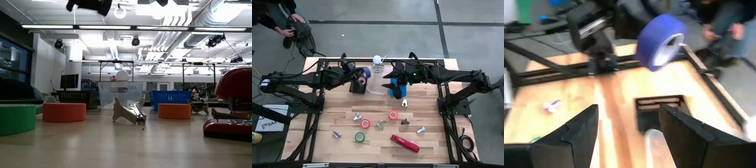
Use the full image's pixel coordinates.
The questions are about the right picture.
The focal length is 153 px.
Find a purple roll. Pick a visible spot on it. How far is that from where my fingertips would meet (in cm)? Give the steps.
Where the fingertips would meet: pixel (631, 109), depth ≈ 10.9 cm
Purple roll: pixel (660, 39), depth ≈ 15.2 cm
Forward = object depth - fingertip depth = 15.2 - 10.9 = 4.3 cm
Right of the fingertips ≈ 3.3 cm
Down from the fingertips ≈ -6.2 cm
Distance = √(forward² + right² + down²) = √(4.3² + 3.3² + (-6.2)²) = 8.2 cm
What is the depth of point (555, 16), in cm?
91.3
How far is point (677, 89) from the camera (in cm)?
55.0
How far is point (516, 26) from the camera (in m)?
2.878
